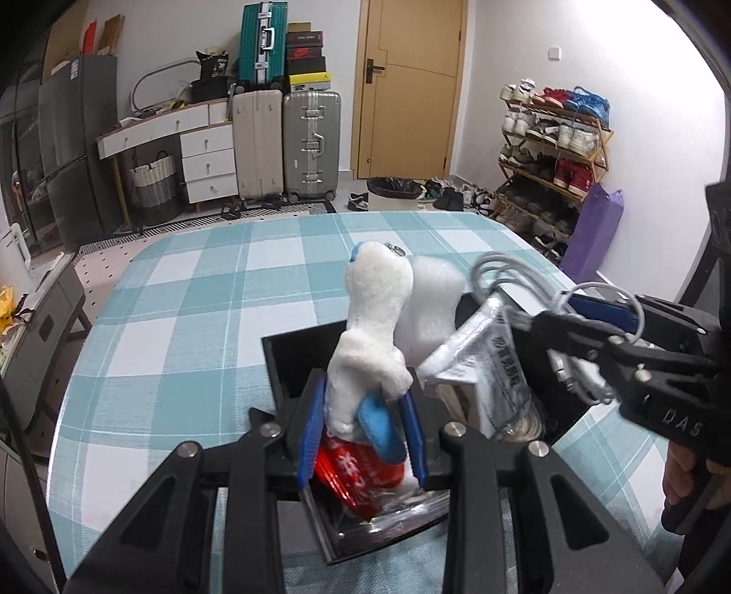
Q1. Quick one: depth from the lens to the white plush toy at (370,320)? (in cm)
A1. 11.8 cm

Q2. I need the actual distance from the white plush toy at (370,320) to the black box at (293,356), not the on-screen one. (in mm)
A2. 65 mm

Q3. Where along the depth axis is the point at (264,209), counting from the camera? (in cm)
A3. 159.8 cm

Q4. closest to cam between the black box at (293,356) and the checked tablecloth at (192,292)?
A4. the black box

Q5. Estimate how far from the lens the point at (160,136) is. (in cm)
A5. 111.7 cm

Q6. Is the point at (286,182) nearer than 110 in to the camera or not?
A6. yes

